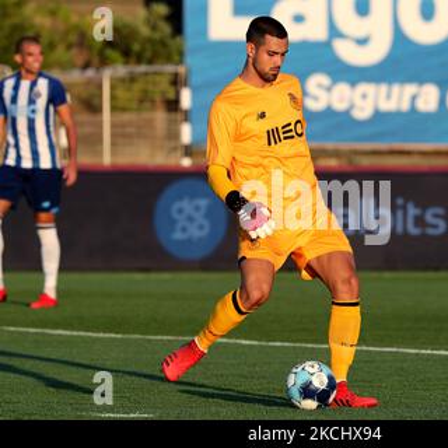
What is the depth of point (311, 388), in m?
19.28
